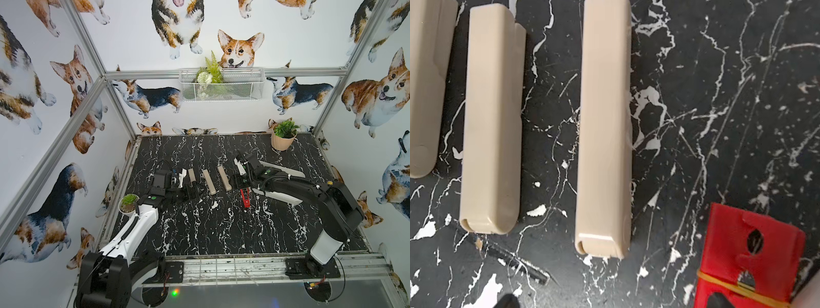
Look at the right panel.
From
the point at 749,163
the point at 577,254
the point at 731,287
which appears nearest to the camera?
the point at 731,287

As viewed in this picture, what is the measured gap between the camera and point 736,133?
0.564ft

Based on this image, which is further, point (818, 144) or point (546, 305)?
point (546, 305)

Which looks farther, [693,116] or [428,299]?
[428,299]

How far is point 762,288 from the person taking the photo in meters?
0.141

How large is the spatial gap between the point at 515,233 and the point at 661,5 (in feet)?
0.588

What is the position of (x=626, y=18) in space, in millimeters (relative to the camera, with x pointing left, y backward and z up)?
(-6, -165, 74)

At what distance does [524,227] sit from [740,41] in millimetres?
184

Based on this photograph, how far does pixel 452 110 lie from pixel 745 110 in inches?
8.71

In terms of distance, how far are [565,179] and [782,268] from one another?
13.4cm

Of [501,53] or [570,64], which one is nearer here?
[501,53]

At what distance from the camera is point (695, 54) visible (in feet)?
0.603

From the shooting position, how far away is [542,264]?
198mm

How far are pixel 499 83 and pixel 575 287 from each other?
0.133 metres

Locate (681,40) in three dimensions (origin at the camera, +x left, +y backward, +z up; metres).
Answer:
(-0.044, -0.187, 0.070)

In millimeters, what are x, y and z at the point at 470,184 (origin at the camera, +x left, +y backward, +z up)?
(92, -184, -18)

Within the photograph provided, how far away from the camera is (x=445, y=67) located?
23.4 centimetres

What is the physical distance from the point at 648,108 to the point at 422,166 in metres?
0.176

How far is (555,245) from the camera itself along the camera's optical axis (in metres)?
0.197

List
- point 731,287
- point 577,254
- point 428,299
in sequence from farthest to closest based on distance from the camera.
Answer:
point 428,299, point 577,254, point 731,287

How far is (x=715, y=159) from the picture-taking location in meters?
0.174

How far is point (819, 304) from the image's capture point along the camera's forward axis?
12.8cm

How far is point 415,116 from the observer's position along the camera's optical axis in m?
0.211
